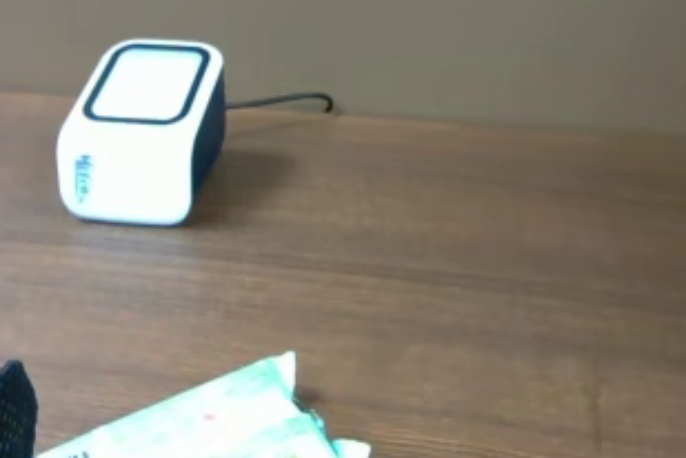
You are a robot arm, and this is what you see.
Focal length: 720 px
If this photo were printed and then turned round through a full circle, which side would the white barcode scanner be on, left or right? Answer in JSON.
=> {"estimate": "left"}
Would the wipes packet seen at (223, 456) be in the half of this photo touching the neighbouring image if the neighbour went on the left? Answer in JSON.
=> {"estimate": "yes"}
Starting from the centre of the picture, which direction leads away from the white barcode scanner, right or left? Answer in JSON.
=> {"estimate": "right"}
